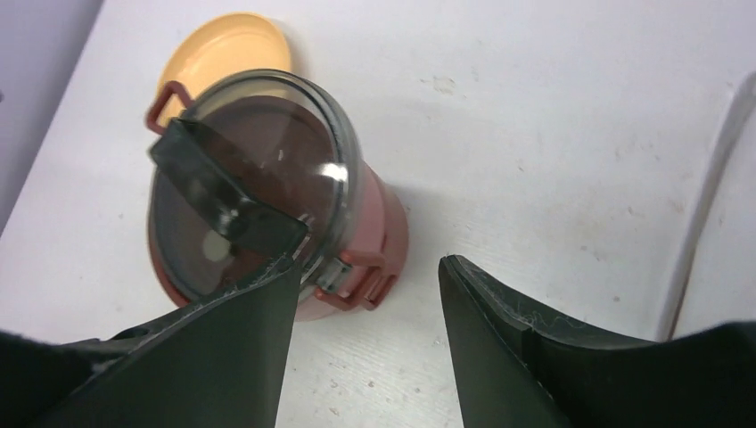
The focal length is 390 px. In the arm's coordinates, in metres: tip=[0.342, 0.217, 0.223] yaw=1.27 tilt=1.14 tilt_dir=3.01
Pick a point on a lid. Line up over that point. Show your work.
Lid: at (258, 147)
Going straight down, the gripper lands at: (452, 287)
Gap right in the picture ≈ -0.079 m
Gap up in the picture ≈ 0.072 m
Picture right, in the arm's axes = (cos(yaw), sin(yaw)) = (cos(1.27), sin(1.27)) = (0.296, 0.955)
Picture up, in the arm's axes = (-sin(yaw), cos(yaw)) = (-0.955, 0.296)
Move = gap right × picture right + gap up × picture up = -0.079 × (0.296, 0.955) + 0.072 × (-0.955, 0.296) = (-0.092, -0.054) m
Goal = tip + move = (0.342, 0.217) + (-0.092, -0.054) = (0.250, 0.163) m
Length of the move = √((-0.092)² + (-0.054)²) = 0.107 m
Lined up to begin with (within 0.02 m)? 0.107 ≥ 0.02, so no
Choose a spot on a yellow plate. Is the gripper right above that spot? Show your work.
Yellow plate: at (237, 44)
Going straight down, the gripper lands at: (452, 287)
Gap right in the picture ≈ -0.257 m
Gap up in the picture ≈ 0.308 m
Picture right, in the arm's axes = (cos(yaw), sin(yaw)) = (cos(1.27), sin(1.27)) = (0.296, 0.955)
Picture up, in the arm's axes = (-sin(yaw), cos(yaw)) = (-0.955, 0.296)
Move = gap right × picture right + gap up × picture up = -0.257 × (0.296, 0.955) + 0.308 × (-0.955, 0.296) = (-0.370, -0.154) m
Goal = tip + move = (0.342, 0.217) + (-0.370, -0.154) = (-0.028, 0.063) m
Length of the move = √((-0.370)² + (-0.154)²) = 0.401 m
Lined up (within 0.02 m)? 0.401 ≥ 0.02, so no
